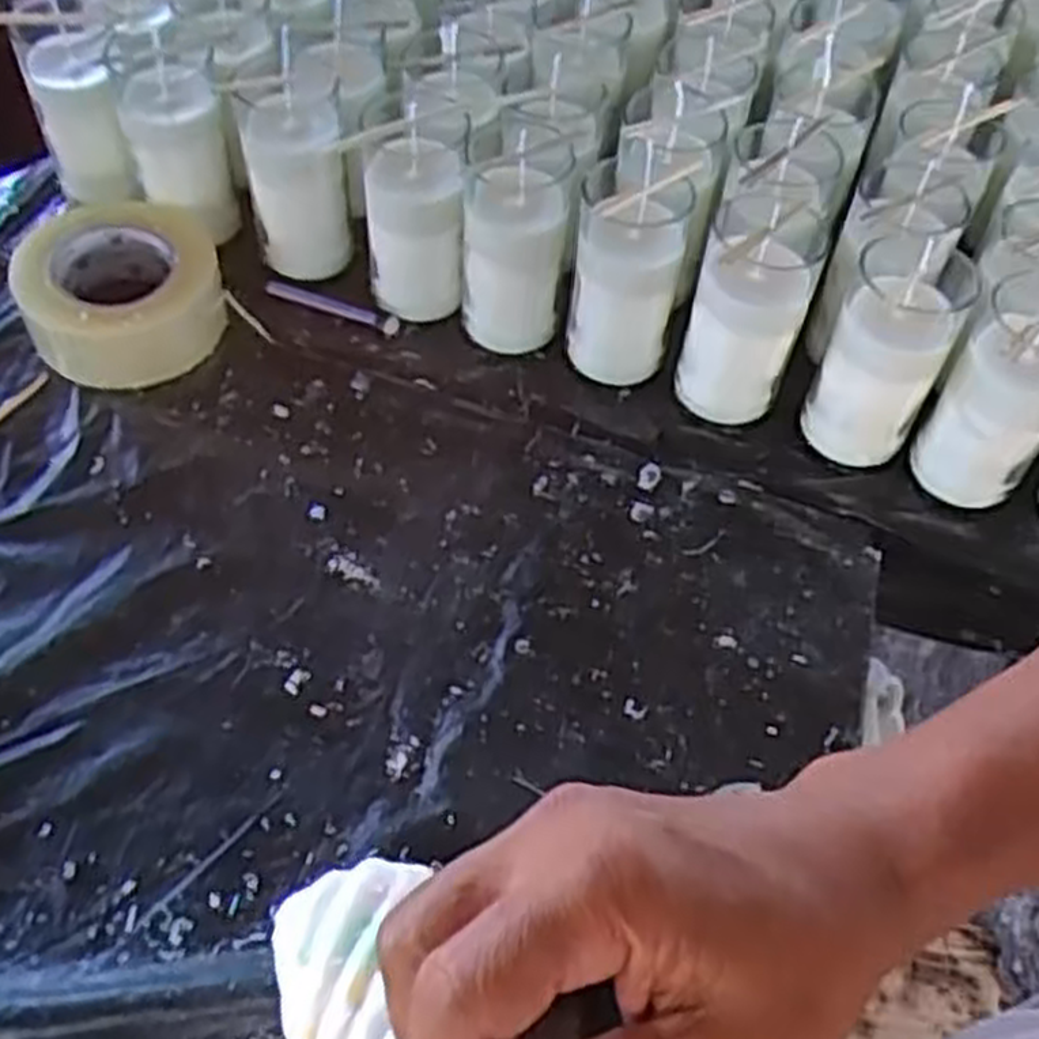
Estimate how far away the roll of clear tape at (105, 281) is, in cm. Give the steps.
Edges: (10, 293), (223, 293)
Physical size: about 13.9 cm
Size in the image = 223 - 10 = 213 px
Focal length: about 1080 px
Distance = focal length * physical size / size in the image = 1080 * 13.9 / 213 = 70.5 cm
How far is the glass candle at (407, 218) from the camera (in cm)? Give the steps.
Edges: (415, 137), (415, 323)
Physical size: about 12.1 cm
Size in the image = 323 - 137 = 186 px
Distance = focal length * physical size / size in the image = 1080 * 12.1 / 186 = 70.3 cm
